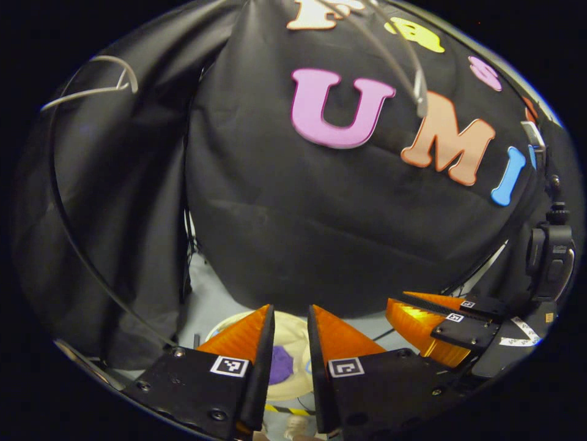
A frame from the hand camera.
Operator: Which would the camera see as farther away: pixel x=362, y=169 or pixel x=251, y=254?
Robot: pixel x=251, y=254
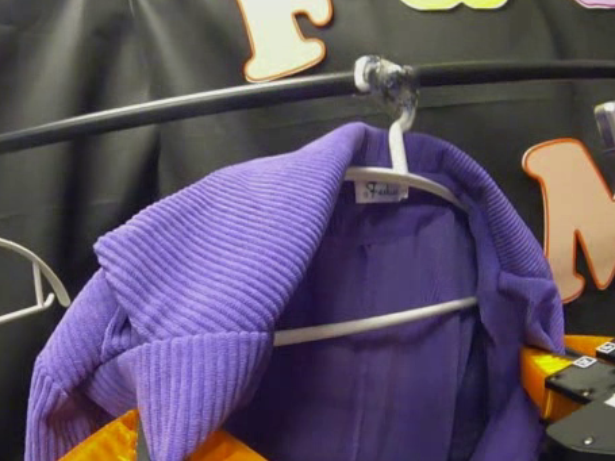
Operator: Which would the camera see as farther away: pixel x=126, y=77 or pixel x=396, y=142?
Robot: pixel x=126, y=77
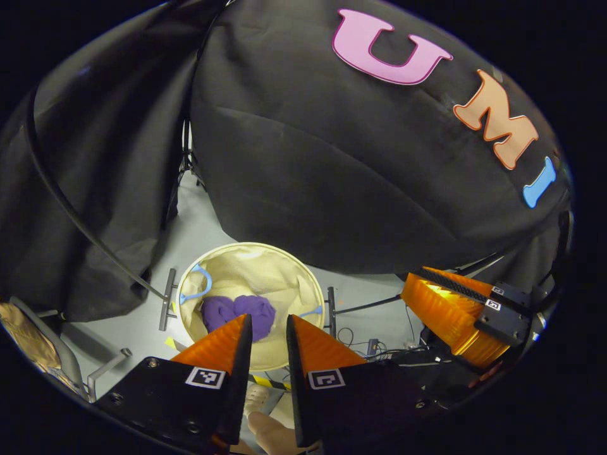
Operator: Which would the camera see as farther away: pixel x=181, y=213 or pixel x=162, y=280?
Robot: pixel x=181, y=213
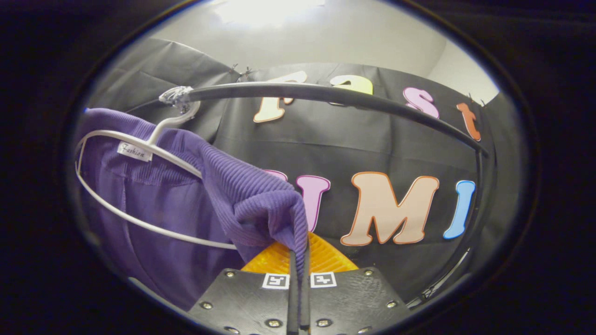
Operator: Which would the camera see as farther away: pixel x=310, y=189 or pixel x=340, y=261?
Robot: pixel x=310, y=189
